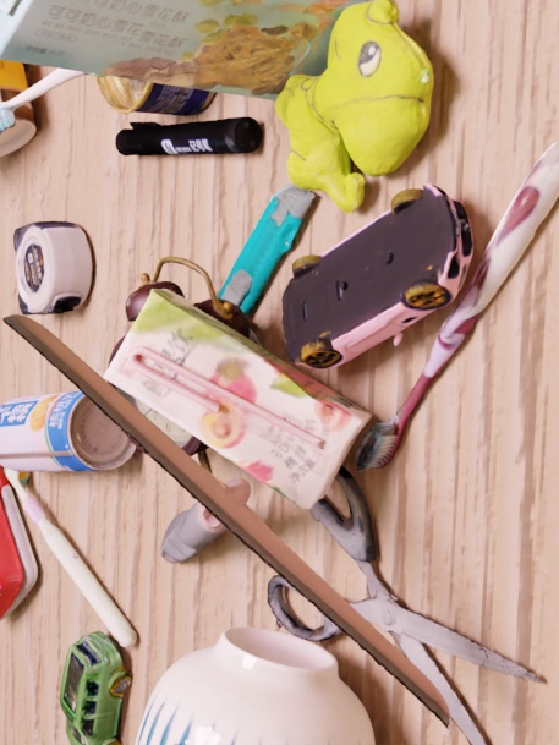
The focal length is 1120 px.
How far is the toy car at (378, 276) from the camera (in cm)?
52.1
